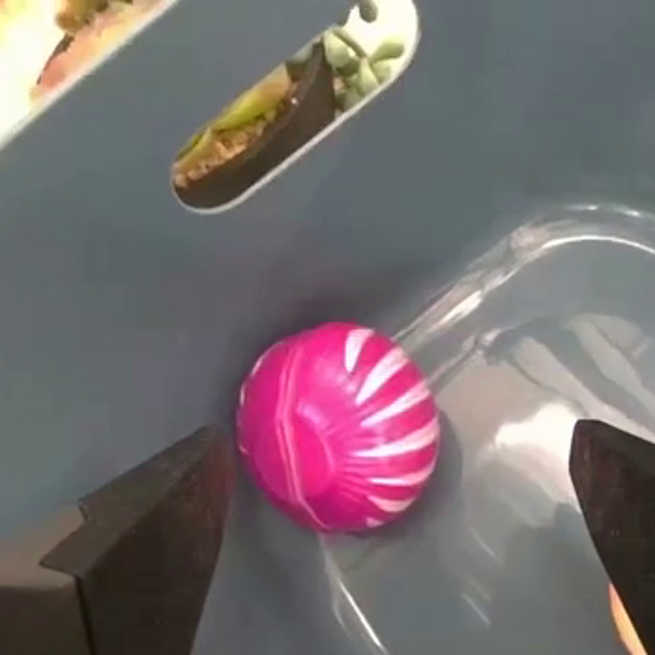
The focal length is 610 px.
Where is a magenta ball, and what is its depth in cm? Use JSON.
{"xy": [335, 401], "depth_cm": 14.2}
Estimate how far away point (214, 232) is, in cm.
13.0
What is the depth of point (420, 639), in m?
0.162
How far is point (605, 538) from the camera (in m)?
0.095
